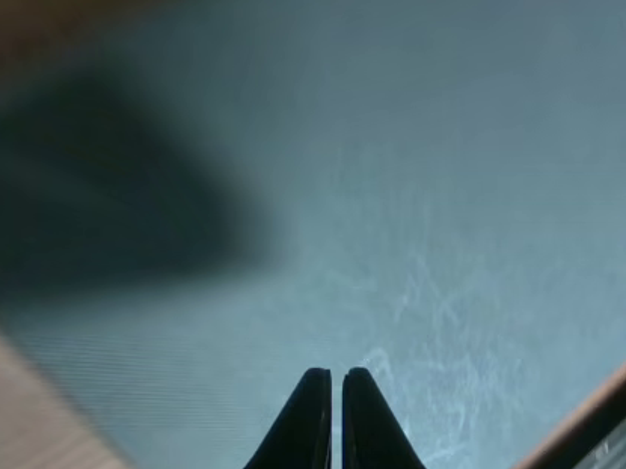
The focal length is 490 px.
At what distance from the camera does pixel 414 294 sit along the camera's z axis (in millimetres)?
148

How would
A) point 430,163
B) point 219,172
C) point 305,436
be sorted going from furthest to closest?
point 430,163 → point 219,172 → point 305,436

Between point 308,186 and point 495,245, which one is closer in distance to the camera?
point 308,186

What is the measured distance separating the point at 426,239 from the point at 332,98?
5.0 cm

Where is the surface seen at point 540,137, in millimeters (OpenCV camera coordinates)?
(72, -31, 151)

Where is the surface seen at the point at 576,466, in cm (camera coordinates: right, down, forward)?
(19.3, 17.0, 35.2)

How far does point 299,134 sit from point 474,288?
0.078 metres

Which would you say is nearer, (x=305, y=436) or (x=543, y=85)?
(x=305, y=436)

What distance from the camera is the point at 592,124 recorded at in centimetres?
15.7

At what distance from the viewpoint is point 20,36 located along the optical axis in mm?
159

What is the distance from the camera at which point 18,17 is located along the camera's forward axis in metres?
0.158

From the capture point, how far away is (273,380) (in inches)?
5.37

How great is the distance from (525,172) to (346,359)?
0.081m

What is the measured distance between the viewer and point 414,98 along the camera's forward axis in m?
0.133

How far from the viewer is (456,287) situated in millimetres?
154

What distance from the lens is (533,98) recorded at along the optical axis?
146mm

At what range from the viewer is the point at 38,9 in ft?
0.522

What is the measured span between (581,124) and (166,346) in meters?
0.144

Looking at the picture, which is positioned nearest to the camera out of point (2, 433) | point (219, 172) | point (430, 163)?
point (219, 172)

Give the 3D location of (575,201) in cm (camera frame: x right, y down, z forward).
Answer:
(8.9, -1.1, 16.1)

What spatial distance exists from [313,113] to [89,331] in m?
0.075

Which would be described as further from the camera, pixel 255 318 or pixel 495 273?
pixel 495 273
